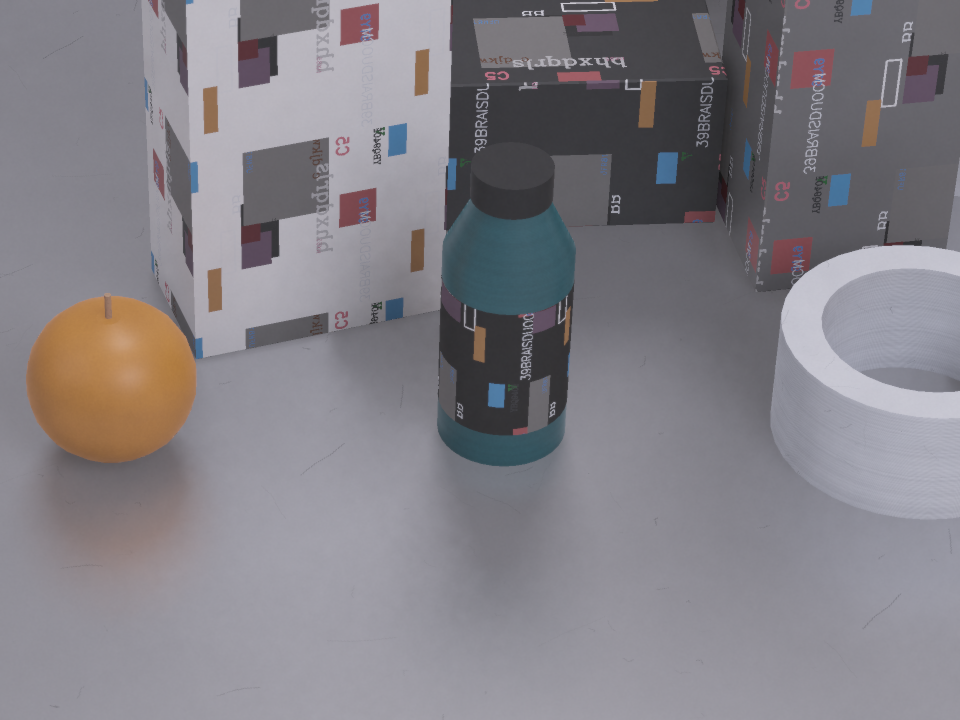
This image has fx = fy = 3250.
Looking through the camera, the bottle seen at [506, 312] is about 117 centimeters away.
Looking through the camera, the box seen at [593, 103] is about 130 centimeters away.
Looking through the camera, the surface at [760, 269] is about 130 centimeters away.
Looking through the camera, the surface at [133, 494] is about 119 centimeters away.
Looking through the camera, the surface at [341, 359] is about 126 centimeters away.
